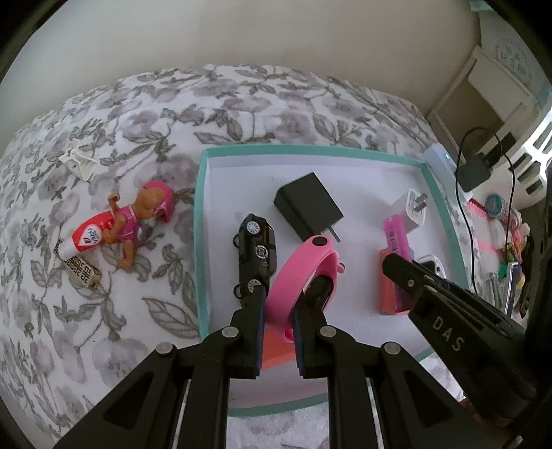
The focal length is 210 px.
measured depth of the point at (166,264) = 17.0 cm.
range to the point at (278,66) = 34.3 cm.
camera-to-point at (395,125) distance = 29.8 cm.
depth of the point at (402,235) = 14.7 cm.
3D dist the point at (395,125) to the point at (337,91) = 12.1 cm.
